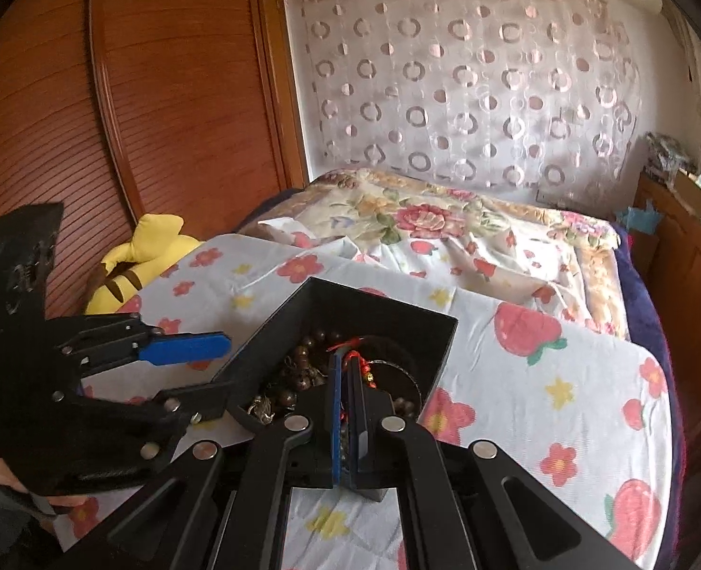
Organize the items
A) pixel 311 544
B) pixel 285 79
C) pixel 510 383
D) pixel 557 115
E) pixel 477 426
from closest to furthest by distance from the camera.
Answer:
pixel 311 544 < pixel 477 426 < pixel 510 383 < pixel 557 115 < pixel 285 79

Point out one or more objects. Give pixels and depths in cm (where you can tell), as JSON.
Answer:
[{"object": "wooden wardrobe", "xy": [51, 115]}, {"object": "yellow plush toy", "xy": [141, 263], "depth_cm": 59.2}]

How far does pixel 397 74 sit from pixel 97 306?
6.405ft

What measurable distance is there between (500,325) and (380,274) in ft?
0.481

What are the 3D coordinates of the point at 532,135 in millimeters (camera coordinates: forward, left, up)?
(1370, -1123, 922)

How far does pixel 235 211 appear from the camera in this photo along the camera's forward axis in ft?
3.509

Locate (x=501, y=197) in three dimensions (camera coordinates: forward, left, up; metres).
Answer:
(1.721, -1.012, 0.591)

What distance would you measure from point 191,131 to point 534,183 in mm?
1898

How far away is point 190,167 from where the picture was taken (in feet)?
2.696

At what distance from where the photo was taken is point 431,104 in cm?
155.7

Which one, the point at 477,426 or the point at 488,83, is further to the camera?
the point at 488,83

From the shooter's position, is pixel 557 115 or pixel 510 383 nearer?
pixel 510 383

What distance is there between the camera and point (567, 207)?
4.881 feet

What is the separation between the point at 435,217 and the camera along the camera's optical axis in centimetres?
100.9

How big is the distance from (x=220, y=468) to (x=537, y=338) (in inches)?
10.98

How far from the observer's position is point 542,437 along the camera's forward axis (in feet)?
0.539

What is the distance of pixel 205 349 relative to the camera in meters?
0.163

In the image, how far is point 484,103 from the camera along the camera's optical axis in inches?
55.16
